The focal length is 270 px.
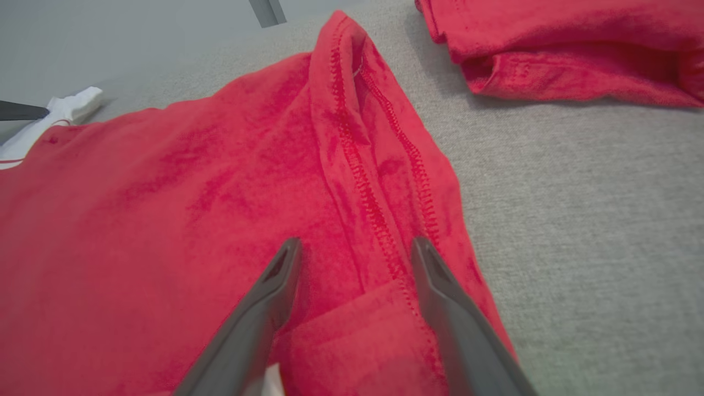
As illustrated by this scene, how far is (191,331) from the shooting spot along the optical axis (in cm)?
10.2

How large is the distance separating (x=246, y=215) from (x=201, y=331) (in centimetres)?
4.9

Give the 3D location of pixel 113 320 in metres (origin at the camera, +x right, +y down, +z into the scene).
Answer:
(-0.099, 0.042, 0.110)

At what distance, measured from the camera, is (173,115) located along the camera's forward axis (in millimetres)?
171

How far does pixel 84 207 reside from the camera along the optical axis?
0.468 feet

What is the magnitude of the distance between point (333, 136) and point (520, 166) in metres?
0.08

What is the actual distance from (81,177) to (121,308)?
0.11m

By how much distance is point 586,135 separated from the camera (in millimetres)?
111

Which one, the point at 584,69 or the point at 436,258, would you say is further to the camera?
the point at 584,69

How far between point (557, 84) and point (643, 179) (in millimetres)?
52

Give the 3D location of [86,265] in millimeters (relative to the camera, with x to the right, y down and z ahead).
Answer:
(-126, 22, 125)

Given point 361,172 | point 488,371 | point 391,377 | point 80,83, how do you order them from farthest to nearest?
point 80,83 > point 361,172 > point 391,377 > point 488,371

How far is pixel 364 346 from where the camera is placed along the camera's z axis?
0.288 ft

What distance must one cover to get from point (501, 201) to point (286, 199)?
0.09m

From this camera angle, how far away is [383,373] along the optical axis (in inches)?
3.26

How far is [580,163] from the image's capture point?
0.345ft

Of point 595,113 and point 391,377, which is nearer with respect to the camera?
point 391,377

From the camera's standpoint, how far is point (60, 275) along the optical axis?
0.12m

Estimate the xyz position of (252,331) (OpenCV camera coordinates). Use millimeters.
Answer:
(-25, 28, 68)

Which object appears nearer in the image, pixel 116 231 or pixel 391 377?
pixel 391 377

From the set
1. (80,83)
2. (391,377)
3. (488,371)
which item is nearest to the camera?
(488,371)

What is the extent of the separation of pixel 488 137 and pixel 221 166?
128 mm

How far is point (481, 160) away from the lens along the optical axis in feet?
0.37
